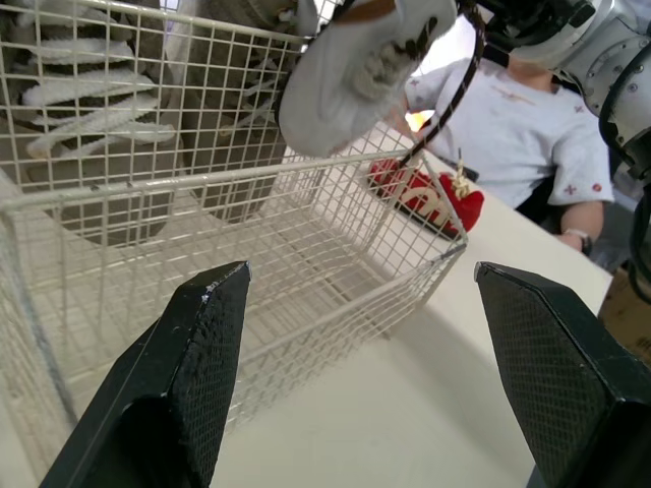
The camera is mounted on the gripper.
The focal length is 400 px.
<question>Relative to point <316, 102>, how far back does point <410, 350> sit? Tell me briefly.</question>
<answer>Just about 11 cm.</answer>
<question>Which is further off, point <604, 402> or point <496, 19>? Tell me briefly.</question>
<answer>point <496, 19></answer>
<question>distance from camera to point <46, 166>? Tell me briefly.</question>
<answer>Close to 21 cm.</answer>
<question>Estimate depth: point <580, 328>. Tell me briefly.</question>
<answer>7 cm or so.</answer>
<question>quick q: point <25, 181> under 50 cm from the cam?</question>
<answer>yes</answer>
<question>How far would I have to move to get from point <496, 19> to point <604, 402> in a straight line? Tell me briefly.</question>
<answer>Straight line: 28 cm.</answer>
